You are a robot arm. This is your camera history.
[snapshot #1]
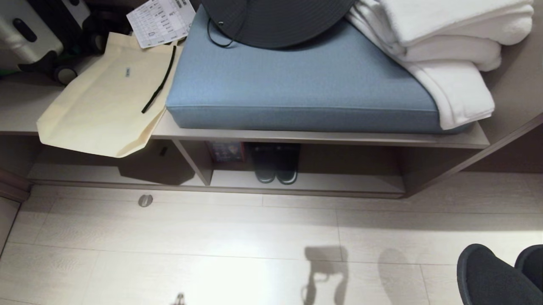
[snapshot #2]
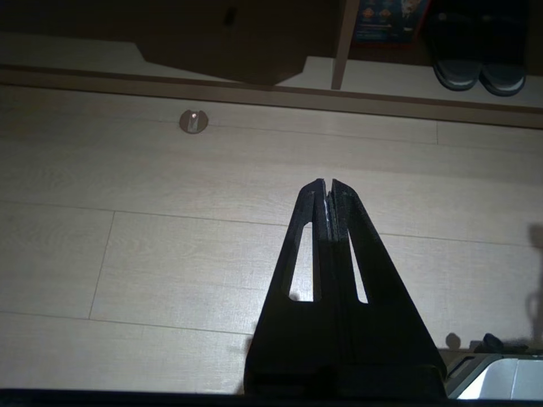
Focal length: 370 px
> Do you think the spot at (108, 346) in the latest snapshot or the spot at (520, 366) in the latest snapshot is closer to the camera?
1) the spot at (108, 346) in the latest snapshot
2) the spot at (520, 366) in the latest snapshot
2) the spot at (520, 366) in the latest snapshot
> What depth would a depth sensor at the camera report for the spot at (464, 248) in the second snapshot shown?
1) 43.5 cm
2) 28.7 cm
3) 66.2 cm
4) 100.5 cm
3) 66.2 cm
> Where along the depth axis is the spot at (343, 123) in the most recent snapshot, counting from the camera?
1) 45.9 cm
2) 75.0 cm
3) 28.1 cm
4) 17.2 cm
2) 75.0 cm
